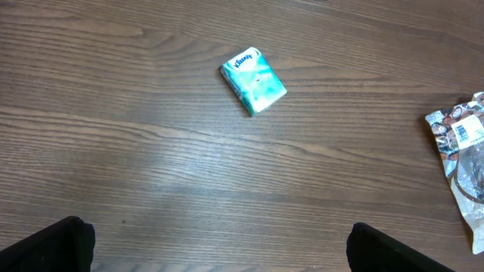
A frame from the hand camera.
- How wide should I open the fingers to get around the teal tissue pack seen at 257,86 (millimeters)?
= 53
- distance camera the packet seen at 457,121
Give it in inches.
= 15.7
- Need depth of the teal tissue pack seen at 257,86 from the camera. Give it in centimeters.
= 33.7
